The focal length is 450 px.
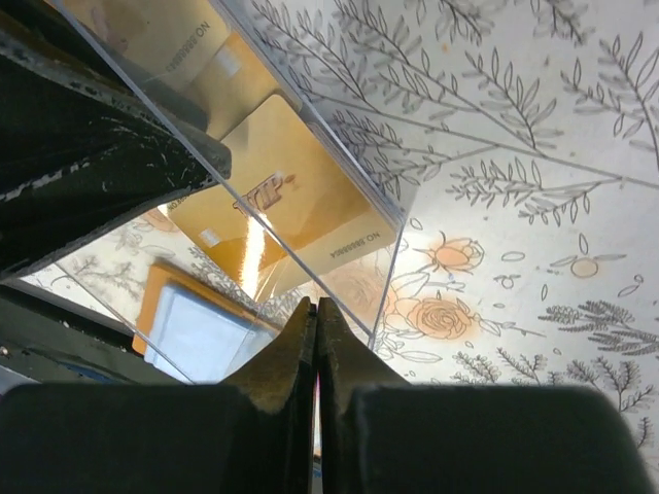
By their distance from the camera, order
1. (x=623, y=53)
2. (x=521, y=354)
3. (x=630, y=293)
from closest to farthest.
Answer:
(x=623, y=53) < (x=630, y=293) < (x=521, y=354)

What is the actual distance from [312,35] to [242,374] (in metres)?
0.11

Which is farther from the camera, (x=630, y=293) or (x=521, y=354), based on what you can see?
(x=521, y=354)

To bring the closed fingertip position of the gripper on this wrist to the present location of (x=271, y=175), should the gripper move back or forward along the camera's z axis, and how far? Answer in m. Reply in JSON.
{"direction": "forward", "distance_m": 0.022}

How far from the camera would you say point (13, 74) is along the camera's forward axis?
0.10 meters

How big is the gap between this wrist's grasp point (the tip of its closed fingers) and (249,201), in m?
0.06

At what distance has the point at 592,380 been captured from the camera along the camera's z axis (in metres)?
0.20

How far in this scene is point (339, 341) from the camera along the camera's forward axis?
10.4 centimetres

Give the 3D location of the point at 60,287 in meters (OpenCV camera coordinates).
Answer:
(-0.184, 0.028, 0.297)

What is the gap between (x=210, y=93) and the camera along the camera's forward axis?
0.16m

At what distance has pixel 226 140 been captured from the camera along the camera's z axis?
16.6 cm

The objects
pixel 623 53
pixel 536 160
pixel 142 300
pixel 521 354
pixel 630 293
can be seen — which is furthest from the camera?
pixel 142 300

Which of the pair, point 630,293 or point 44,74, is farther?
point 630,293

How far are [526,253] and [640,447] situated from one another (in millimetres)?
134

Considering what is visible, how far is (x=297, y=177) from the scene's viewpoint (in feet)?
0.56

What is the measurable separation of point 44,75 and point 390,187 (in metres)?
0.12

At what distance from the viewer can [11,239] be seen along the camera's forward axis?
4.61 inches

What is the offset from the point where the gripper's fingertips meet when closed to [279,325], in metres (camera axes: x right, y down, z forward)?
(-0.024, 0.024, 0.097)

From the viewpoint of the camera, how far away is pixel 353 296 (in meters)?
0.21

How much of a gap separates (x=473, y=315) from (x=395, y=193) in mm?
69

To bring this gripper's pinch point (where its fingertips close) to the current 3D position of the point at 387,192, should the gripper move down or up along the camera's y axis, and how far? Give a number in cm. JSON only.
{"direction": "up", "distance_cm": 4.1}

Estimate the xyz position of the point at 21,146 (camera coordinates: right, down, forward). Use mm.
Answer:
(-77, -25, 109)

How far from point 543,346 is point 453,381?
0.05 metres

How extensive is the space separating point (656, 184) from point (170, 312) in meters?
0.23

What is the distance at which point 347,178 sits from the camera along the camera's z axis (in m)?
0.17

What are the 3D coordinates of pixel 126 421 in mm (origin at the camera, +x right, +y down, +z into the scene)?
(-15, 13, 32)

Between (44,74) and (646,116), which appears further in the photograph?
(646,116)
